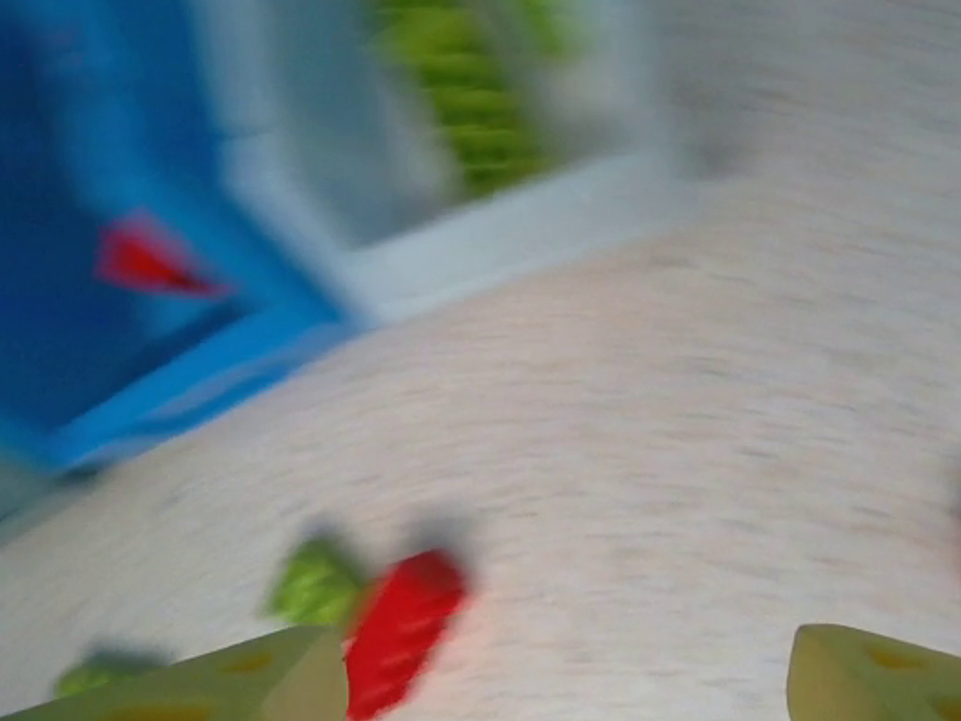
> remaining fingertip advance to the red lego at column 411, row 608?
12.0 cm or so.
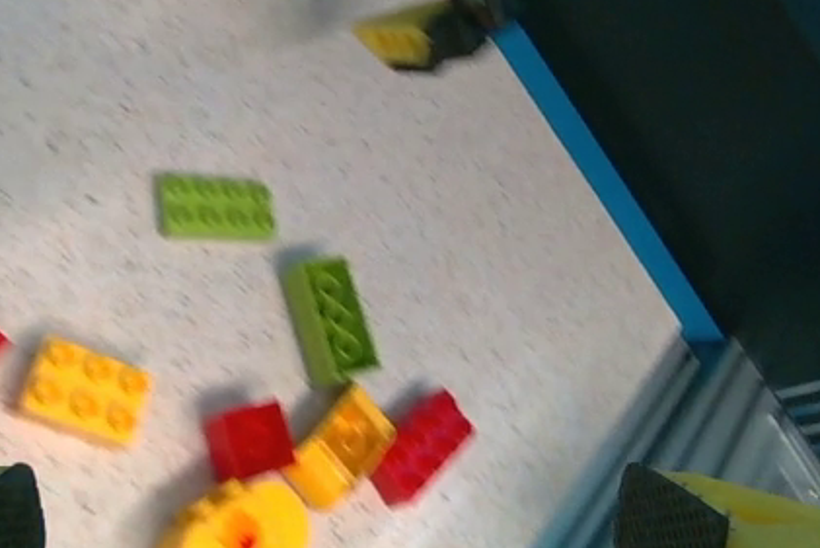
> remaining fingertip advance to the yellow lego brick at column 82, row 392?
17.3 cm or so.
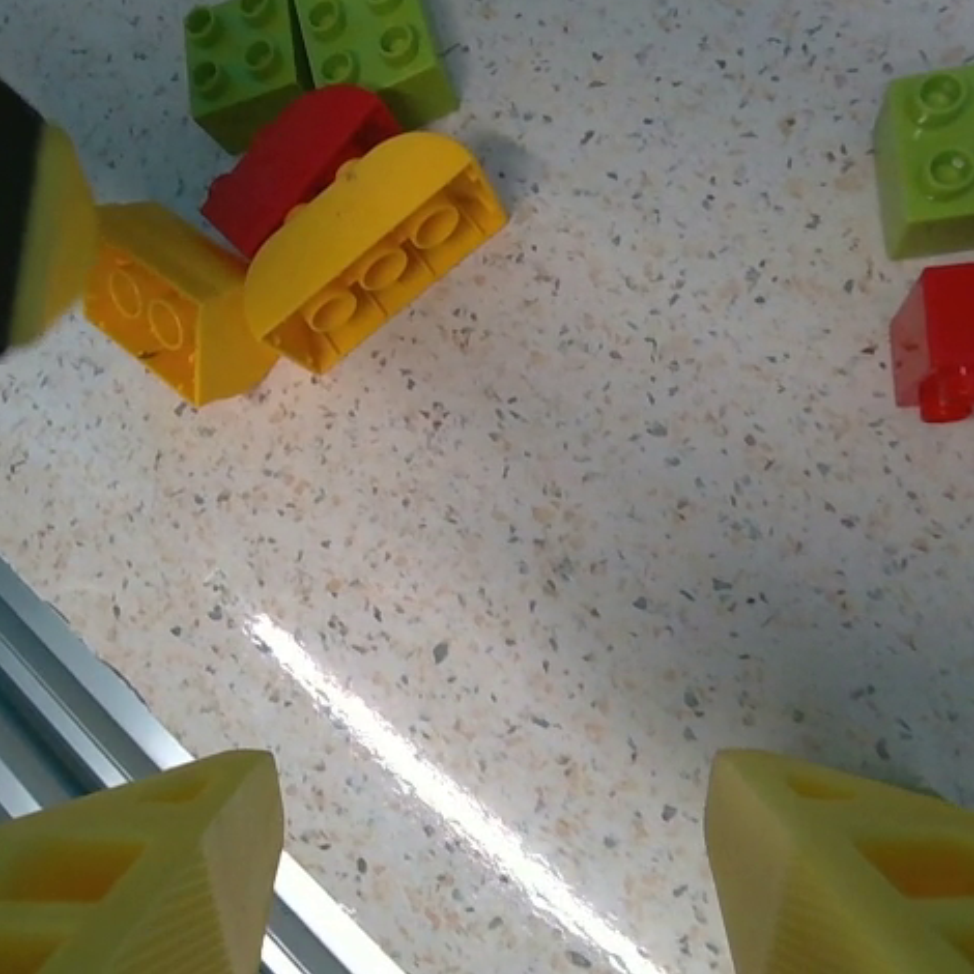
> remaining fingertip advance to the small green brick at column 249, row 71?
16.5 cm or so.
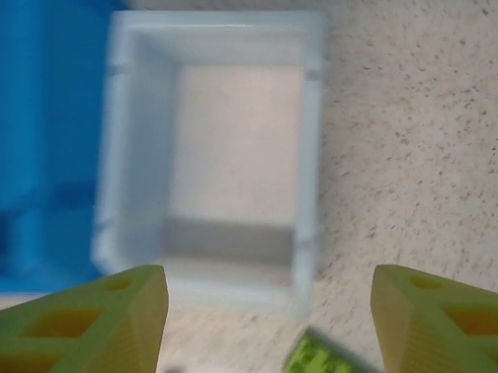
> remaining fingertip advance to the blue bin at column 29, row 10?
13.6 cm or so.
